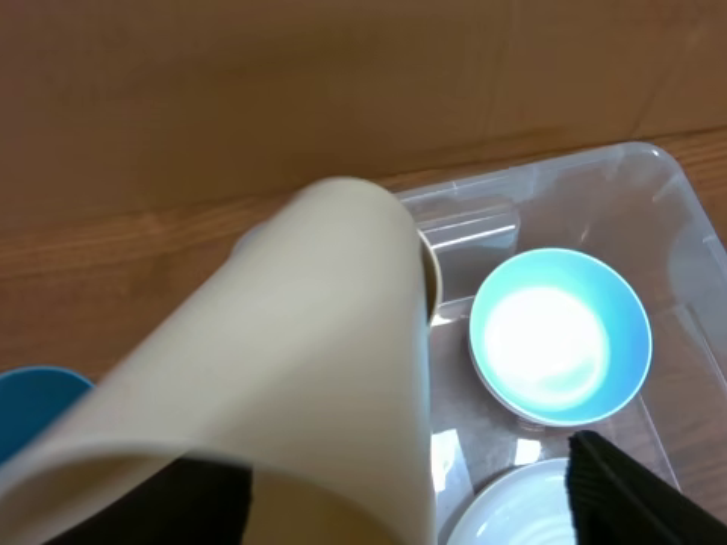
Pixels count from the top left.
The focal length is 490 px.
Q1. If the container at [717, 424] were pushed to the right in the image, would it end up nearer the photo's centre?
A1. no

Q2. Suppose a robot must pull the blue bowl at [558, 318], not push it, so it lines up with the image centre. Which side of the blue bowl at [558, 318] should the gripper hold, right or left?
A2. left

